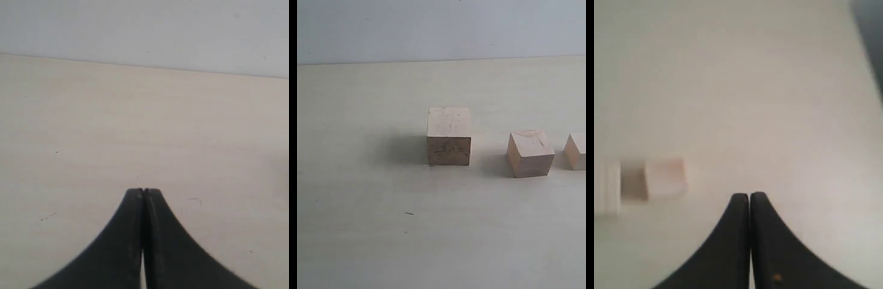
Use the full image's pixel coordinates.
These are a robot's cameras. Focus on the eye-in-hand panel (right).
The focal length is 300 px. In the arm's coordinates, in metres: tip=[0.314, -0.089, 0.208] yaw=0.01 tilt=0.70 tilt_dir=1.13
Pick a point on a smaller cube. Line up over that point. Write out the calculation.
Smaller cube: pixel (665, 178)
Spot straight below the gripper: (667, 213)
Offset right in the image ≈ -0.011 m
Offset up in the image ≈ 0.033 m
Image right, in the arm's axes = (cos(yaw), sin(yaw)) = (cos(0.01), sin(0.01)) = (1.000, 0.010)
Image up, in the arm's axes = (-sin(yaw), cos(yaw)) = (-0.010, 1.000)
Move = offset right × image right + offset up × image up = -0.011 × (1.000, 0.010) + 0.033 × (-0.010, 1.000) = (-0.011, 0.033) m
Goal = tip + move = (0.314, -0.089) + (-0.011, 0.033) = (0.303, -0.056) m
Length of the move = √((-0.011)² + 0.033²) = 0.035 m
Lined up already (within 0.02 m)? 0.035 ≥ 0.02, so no
